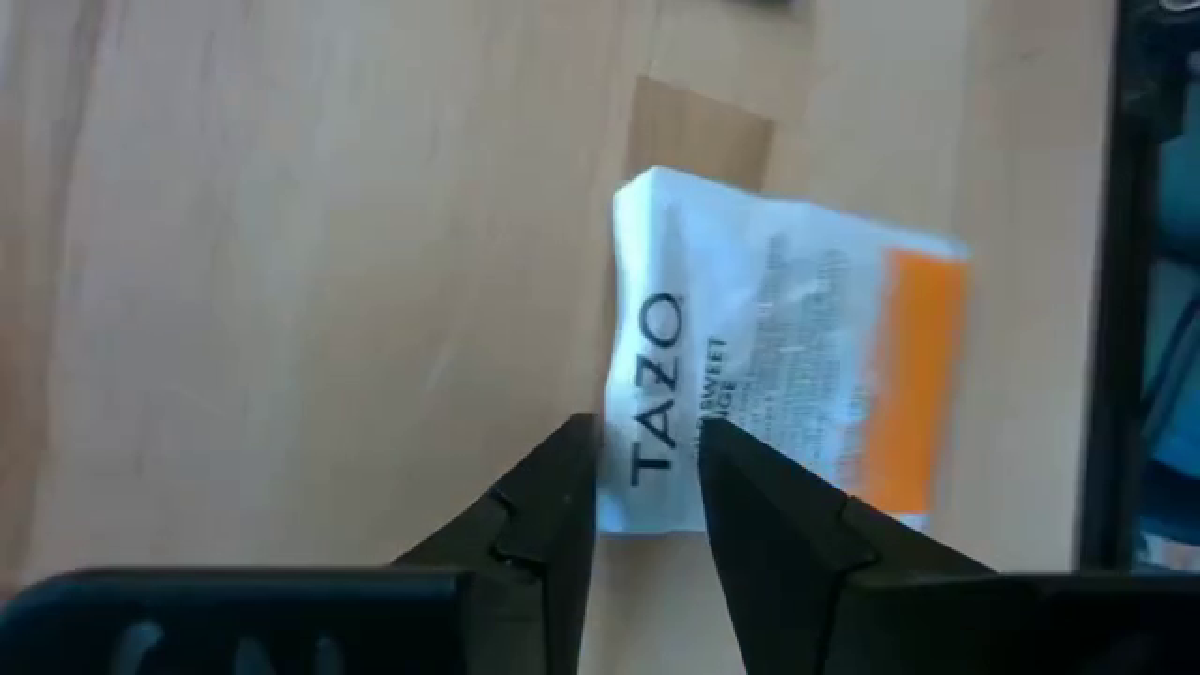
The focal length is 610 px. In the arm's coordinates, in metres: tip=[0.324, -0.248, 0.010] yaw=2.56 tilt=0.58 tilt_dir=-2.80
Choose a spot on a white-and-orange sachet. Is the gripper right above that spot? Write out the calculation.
White-and-orange sachet: pixel (788, 366)
Spot straight below the gripper: (661, 448)
Gap right in the image ≈ 0.024 m
Gap up in the image ≈ 0.015 m
Image right, in the arm's axes = (cos(yaw), sin(yaw)) = (cos(2.56), sin(2.56)) = (-0.836, 0.549)
Image up, in the arm's axes = (-sin(yaw), cos(yaw)) = (-0.549, -0.836)
Move = gap right × image right + gap up × image up = 0.024 × (-0.836, 0.549) + 0.015 × (-0.549, -0.836) = (-0.028, 0.001) m
Goal = tip + move = (0.324, -0.248) + (-0.028, 0.001) = (0.296, -0.247) m
Length of the move = √((-0.028)² + 0.001²) = 0.028 m
Lined up (within 0.02 m)? 0.028 ≥ 0.02, so no
